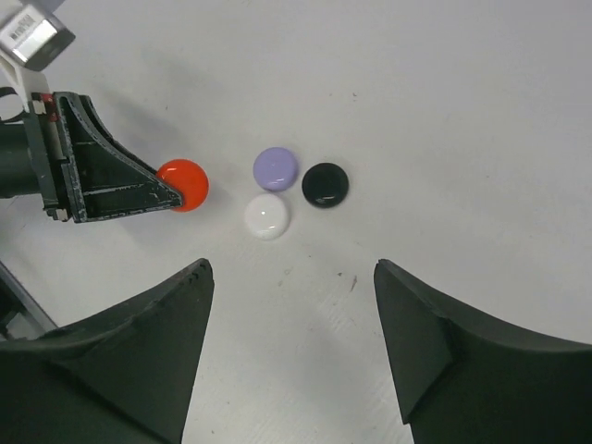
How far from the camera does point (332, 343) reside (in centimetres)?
33.9

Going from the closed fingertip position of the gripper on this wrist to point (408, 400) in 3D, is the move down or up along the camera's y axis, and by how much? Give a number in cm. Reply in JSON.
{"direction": "down", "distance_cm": 3.6}

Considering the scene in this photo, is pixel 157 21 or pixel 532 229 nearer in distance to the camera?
pixel 532 229

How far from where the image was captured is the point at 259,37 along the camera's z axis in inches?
18.31

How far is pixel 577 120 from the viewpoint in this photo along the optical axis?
0.363 m

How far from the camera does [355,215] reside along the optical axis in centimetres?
37.3

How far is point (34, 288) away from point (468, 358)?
0.482 m

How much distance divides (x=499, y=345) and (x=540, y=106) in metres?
0.406

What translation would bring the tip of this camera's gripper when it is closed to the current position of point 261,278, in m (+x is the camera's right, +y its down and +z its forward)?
(-0.036, 0.038, 0.220)

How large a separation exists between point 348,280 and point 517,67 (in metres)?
0.301

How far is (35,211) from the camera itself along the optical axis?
1.454 feet

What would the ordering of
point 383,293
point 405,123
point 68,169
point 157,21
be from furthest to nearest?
1. point 157,21
2. point 405,123
3. point 68,169
4. point 383,293

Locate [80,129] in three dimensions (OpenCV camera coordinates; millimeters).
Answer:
(-167, -74, 275)

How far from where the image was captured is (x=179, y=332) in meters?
0.108

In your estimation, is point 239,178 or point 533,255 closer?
point 533,255

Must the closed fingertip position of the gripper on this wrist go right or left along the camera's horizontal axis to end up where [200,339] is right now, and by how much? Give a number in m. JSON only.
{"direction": "left", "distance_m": 0.034}

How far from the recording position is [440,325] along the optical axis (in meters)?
0.084

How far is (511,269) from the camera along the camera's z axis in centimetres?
33.2

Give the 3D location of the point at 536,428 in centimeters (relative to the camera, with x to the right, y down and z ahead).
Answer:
(3.8, 3.2, 5.7)

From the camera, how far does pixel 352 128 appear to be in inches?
15.88

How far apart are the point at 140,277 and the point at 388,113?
0.329m

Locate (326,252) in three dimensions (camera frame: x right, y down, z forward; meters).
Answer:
(0.029, 0.029, 0.366)

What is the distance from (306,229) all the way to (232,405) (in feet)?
0.604

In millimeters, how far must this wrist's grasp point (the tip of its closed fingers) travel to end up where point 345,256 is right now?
219

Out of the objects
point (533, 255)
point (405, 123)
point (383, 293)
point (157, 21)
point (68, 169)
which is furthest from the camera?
point (157, 21)

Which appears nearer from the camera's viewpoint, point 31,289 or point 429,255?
point 429,255

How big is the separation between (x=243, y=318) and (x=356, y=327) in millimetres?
112
